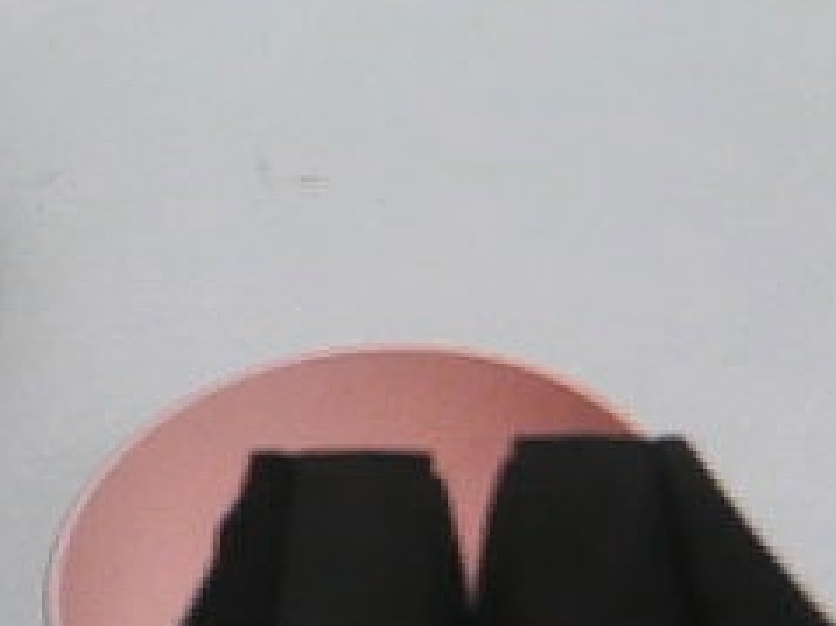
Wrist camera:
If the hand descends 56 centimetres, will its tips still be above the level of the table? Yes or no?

No

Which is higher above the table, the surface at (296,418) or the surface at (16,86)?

The surface at (296,418)

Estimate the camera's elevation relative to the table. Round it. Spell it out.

Thirty-one centimetres

